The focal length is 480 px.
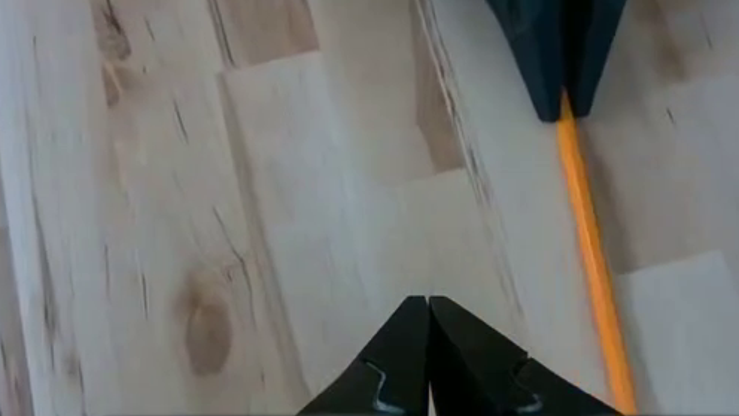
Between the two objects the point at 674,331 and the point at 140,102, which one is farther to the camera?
the point at 140,102

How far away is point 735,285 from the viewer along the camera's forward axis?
18.2 cm

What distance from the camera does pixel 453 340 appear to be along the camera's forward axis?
8.0 centimetres

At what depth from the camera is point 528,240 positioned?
0.188m

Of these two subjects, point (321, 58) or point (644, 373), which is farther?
point (321, 58)

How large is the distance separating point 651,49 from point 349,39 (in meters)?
0.130

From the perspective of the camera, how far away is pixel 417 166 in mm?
196

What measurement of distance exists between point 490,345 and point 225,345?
13.1 centimetres

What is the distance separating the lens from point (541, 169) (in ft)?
0.639

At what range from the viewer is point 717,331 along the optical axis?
178mm

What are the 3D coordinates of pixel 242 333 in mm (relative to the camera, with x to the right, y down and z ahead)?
(-48, 48, 183)

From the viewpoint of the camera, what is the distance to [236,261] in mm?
189

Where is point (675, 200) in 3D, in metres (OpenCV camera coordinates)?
(0.125, -0.003, 0.190)

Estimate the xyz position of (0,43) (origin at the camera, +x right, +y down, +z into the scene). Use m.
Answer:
(-0.154, -0.068, 0.212)

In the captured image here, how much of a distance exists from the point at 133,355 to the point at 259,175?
8.3 cm

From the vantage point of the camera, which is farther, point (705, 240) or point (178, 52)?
point (178, 52)

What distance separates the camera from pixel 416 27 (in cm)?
21.0

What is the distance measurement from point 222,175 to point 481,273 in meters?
0.110

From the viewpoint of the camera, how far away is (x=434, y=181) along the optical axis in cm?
19.4

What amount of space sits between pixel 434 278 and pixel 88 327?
0.436ft

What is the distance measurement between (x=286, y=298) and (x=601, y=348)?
0.400 feet
